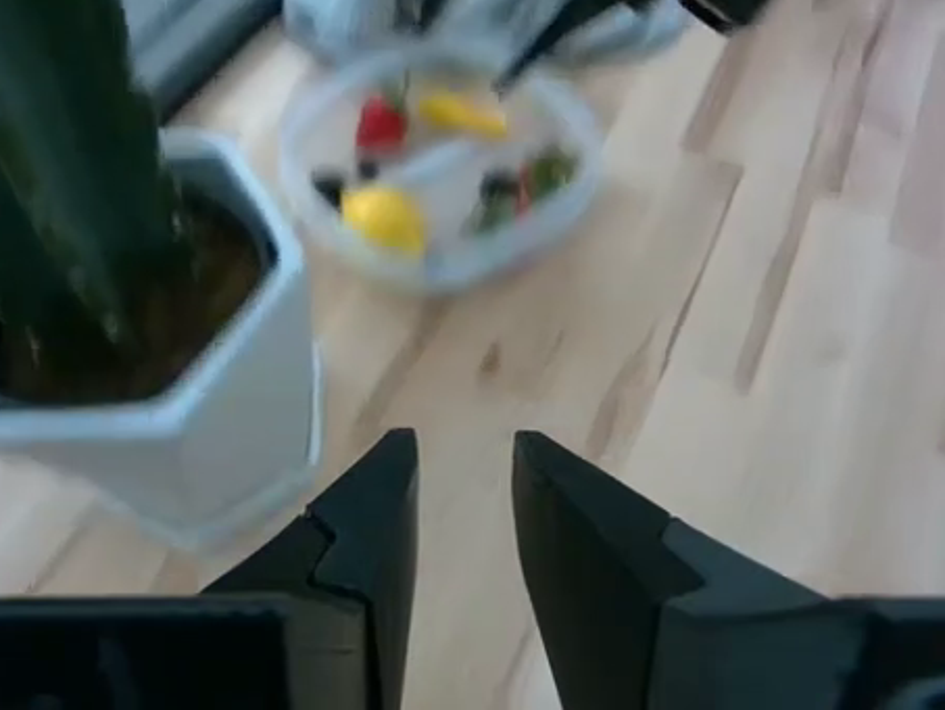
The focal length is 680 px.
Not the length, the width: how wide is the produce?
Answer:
Around 0.052 metres.
